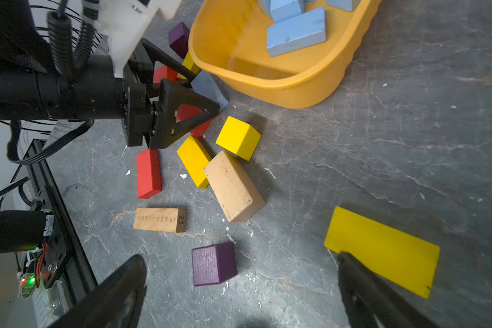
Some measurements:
quick one: does the yellow block near x=399, y=256 move right or left to get to the light-blue block near x=298, y=32? Answer: left
To get to the yellow block near x=399, y=256, what vertical direction in the photo does the light-blue block near x=298, y=32 need to move in? Answer: down
Does the light-blue block near x=298, y=32 measure under 1 cm across? Write 1 for yes and 0 for no. Answer: 0
If the gripper picked up the yellow block near x=399, y=256, would it bring it closer to the camera or farther from the camera to place it at the light-blue block near x=298, y=32? Answer: farther
